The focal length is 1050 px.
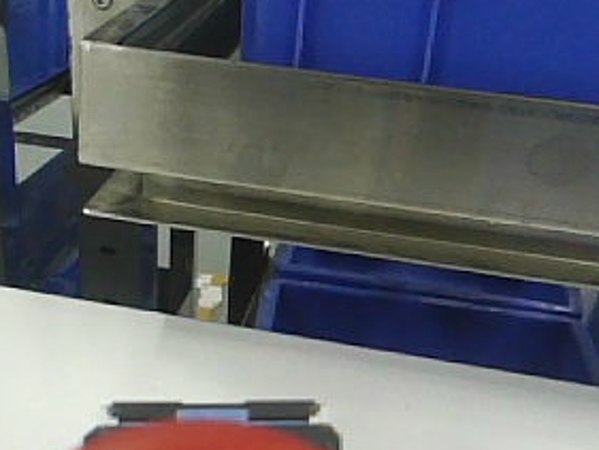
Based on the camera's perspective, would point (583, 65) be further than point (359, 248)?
No

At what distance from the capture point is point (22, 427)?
55.9cm

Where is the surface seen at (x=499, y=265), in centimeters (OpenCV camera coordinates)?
(10.6, 2.2, 57.4)

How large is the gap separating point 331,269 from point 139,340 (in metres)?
0.594

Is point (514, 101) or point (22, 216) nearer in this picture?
point (514, 101)

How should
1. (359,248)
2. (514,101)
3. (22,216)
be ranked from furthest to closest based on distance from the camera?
(22,216), (359,248), (514,101)

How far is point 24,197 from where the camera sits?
2.591 feet

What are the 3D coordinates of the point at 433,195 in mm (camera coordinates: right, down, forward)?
(70, -15, 562)

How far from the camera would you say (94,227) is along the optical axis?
0.772 metres

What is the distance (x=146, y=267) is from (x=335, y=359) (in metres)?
0.230

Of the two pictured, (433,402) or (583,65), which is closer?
(583,65)

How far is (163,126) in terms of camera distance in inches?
22.51

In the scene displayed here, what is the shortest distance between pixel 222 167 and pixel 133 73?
0.227 ft

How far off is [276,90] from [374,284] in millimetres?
665

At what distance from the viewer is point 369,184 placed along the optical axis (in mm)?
566

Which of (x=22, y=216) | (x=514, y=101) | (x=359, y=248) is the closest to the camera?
(x=514, y=101)

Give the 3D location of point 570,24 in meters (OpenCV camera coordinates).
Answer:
(0.130, -0.097, 0.535)

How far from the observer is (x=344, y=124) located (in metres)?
0.554

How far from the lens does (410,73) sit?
0.554m

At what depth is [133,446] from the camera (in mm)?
83

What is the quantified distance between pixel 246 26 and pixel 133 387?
0.210 meters

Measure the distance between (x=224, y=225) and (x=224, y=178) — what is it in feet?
0.113

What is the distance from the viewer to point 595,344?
1108 millimetres
